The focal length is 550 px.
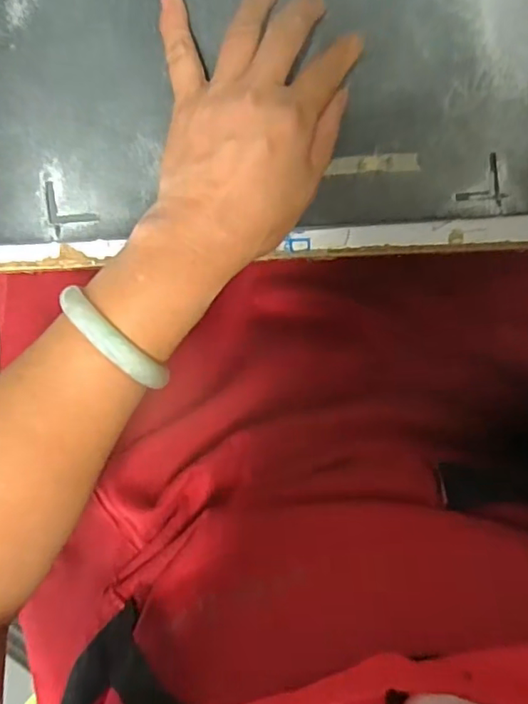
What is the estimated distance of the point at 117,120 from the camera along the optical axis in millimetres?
297

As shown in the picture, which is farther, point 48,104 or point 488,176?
point 488,176

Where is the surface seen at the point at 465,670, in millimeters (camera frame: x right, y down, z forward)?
(69, 110, 206)

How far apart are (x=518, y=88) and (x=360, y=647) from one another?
0.309 metres

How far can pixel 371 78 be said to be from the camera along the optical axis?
12.17 inches

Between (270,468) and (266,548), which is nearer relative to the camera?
(266,548)

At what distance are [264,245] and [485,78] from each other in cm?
16.6

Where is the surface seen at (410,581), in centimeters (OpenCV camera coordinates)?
(7.2, 11.2, 28.8)

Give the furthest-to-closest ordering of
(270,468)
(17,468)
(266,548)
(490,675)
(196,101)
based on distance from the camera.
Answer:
(270,468), (266,548), (196,101), (17,468), (490,675)

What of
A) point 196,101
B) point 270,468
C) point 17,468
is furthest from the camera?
point 270,468

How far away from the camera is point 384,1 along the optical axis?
1.004 feet

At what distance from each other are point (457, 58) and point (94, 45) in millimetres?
206

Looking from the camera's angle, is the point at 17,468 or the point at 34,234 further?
the point at 34,234

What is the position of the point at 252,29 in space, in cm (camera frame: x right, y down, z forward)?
(-0.6, -16.4, 26.7)

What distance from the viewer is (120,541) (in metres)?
0.347

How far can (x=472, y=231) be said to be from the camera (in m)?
0.336

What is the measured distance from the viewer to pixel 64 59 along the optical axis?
0.285 metres

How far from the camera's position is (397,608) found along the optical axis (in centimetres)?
27.7

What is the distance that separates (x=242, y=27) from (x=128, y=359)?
0.581 feet

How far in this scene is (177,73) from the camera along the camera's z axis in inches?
10.98

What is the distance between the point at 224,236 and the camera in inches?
10.77

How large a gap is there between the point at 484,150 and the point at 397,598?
24.9 cm

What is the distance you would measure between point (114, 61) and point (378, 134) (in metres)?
0.156
